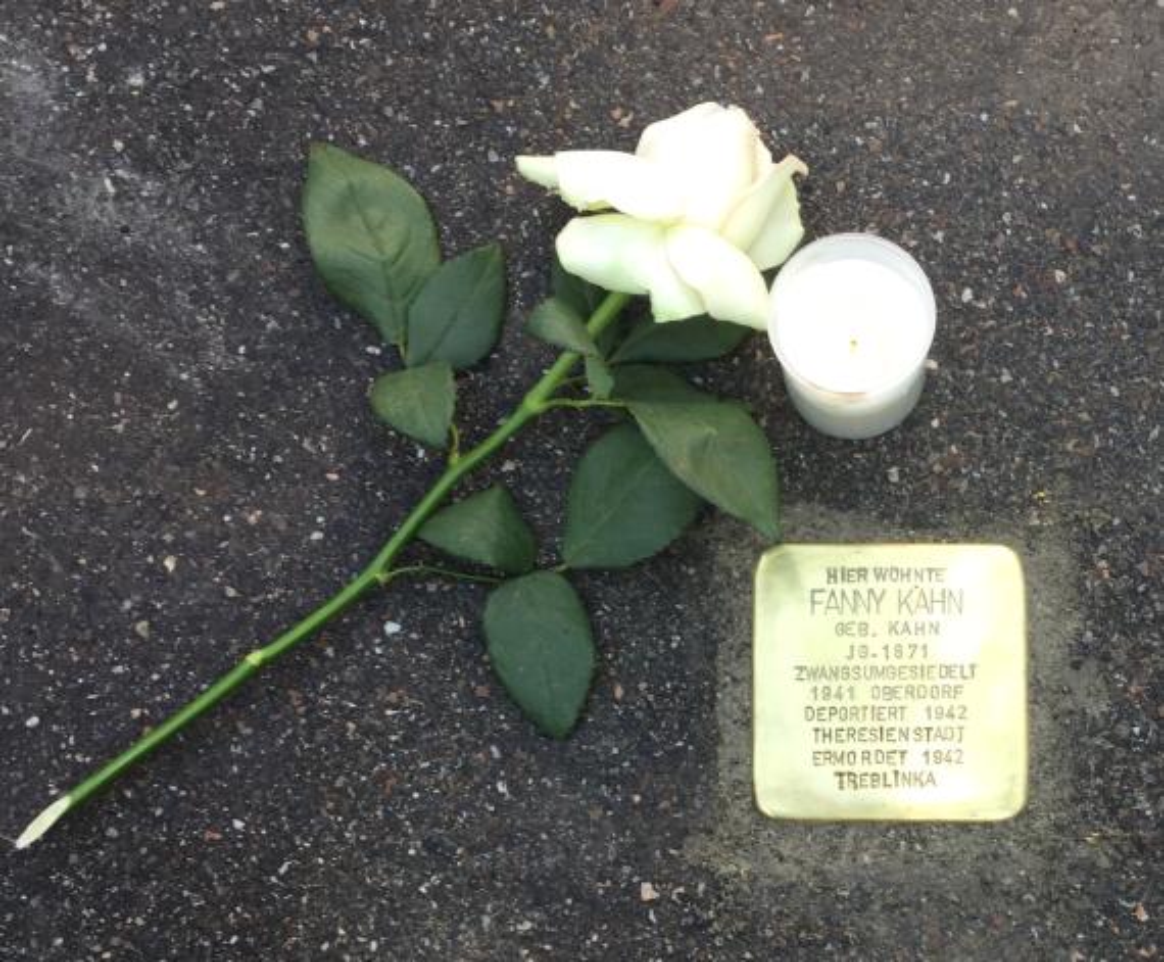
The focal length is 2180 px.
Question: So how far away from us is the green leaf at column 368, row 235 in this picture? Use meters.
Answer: Around 0.765 metres

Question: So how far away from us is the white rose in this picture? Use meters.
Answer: Around 0.697 metres

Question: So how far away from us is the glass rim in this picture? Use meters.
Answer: Around 0.736 metres

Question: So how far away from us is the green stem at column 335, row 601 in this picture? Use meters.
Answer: Around 0.769 metres

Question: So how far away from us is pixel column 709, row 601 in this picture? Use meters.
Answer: Around 0.786 metres

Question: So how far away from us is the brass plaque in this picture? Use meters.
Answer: Around 0.778 metres

